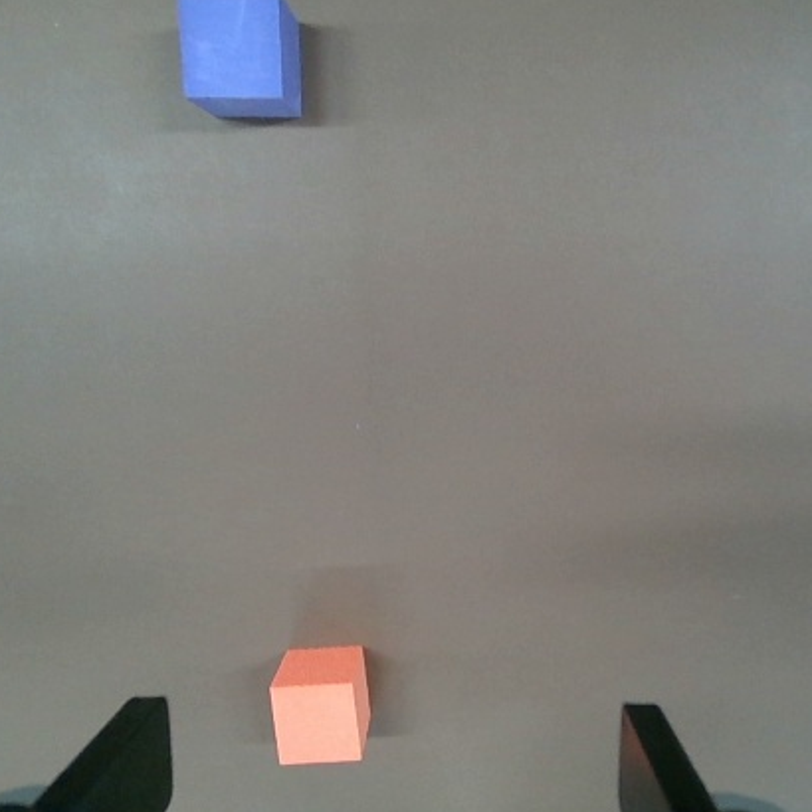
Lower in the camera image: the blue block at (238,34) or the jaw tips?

the jaw tips

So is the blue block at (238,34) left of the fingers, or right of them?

left

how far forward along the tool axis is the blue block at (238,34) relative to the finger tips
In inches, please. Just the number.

12.7

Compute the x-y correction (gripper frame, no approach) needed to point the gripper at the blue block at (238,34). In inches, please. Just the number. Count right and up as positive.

(-4.5, 10.4)

